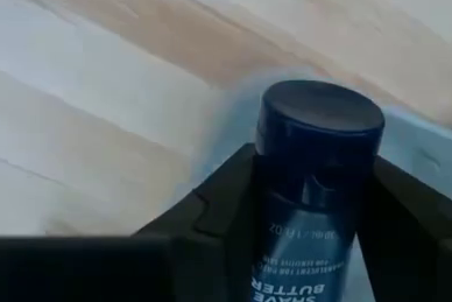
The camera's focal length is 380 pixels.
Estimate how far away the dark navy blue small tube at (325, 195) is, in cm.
8.4
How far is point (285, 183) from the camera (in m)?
0.08
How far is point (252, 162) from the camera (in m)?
0.09
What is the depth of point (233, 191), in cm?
7.4
